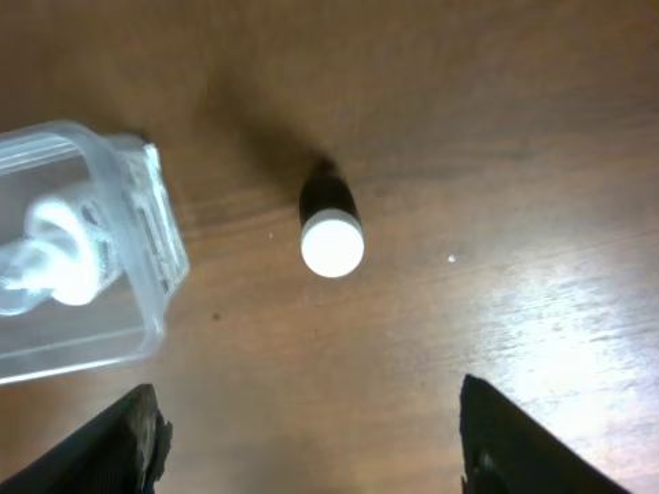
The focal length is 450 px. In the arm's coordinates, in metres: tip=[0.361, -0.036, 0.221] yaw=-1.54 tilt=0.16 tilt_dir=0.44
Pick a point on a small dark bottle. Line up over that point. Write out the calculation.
Small dark bottle: pixel (332, 242)
Where the gripper would land: (308, 250)
Gap right in the image ~ 0.011 m
Gap up in the image ~ 0.004 m
Image right, in the arm's axes = (cos(yaw), sin(yaw)) = (cos(-1.54), sin(-1.54)) = (0.031, -1.000)
Image up, in the arm's axes = (-sin(yaw), cos(yaw)) = (1.000, 0.031)
Move = gap right * image right + gap up * image up = 0.011 * (0.031, -1.000) + 0.004 * (1.000, 0.031) = (0.004, -0.011) m
New position = tip + move = (0.361, -0.036) + (0.004, -0.011) = (0.365, -0.047) m
Length of the move = sqrt(0.004**2 + (-0.011)**2) = 0.012 m
Lined up before moving (within 0.02 m)? 0.012 < 0.02, so yes
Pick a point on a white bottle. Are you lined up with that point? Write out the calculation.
White bottle: pixel (58, 265)
Where the gripper would land: (308, 250)
Gap right in the image ~ -0.123 m
Gap up in the image ~ -0.011 m
Image right, in the arm's axes = (cos(yaw), sin(yaw)) = (cos(-1.54), sin(-1.54)) = (0.031, -1.000)
Image up, in the arm's axes = (-sin(yaw), cos(yaw)) = (1.000, 0.031)
Move = gap right * image right + gap up * image up = -0.123 * (0.031, -1.000) + (-0.011) * (1.000, 0.031) = (-0.015, 0.123) m
New position = tip + move = (0.361, -0.036) + (-0.015, 0.123) = (0.346, 0.087) m
Length of the move = sqrt((-0.015)**2 + 0.123**2) = 0.124 m
Lined up (within 0.02 m)? 0.124 >= 0.02, so no
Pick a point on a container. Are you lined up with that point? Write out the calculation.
Container: pixel (22, 261)
Where the gripper would land: (308, 250)
Gap right in the image ~ -0.138 m
Gap up in the image ~ -0.008 m
Image right, in the arm's axes = (cos(yaw), sin(yaw)) = (cos(-1.54), sin(-1.54)) = (0.031, -1.000)
Image up, in the arm's axes = (-sin(yaw), cos(yaw)) = (1.000, 0.031)
Move = gap right * image right + gap up * image up = -0.138 * (0.031, -1.000) + (-0.008) * (1.000, 0.031) = (-0.012, 0.138) m
New position = tip + move = (0.361, -0.036) + (-0.012, 0.138) = (0.349, 0.102) m
Length of the move = sqrt((-0.012)**2 + 0.138**2) = 0.139 m
Lined up (within 0.02 m)? 0.139 >= 0.02, so no
